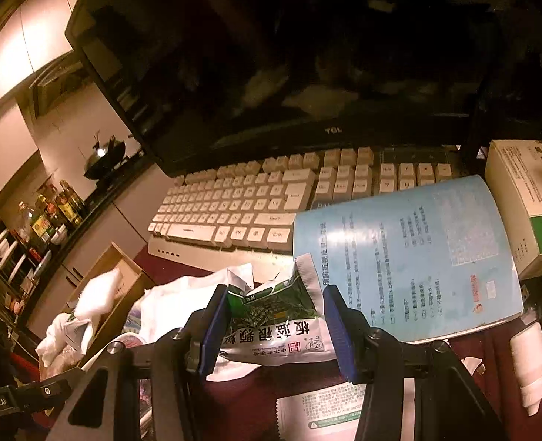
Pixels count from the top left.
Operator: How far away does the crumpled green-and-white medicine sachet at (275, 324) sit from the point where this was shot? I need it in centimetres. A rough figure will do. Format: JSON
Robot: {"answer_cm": 12}
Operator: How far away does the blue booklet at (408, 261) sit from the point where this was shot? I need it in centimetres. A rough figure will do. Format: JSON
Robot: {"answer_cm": 13}
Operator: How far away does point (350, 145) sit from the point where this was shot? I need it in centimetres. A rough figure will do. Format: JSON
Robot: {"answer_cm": 23}
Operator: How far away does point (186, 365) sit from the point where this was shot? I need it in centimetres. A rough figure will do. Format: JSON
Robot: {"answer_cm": 6}
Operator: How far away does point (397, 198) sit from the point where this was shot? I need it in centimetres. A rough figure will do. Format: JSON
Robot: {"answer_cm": 16}
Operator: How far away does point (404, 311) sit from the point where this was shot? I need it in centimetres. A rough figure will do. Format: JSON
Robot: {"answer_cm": 12}
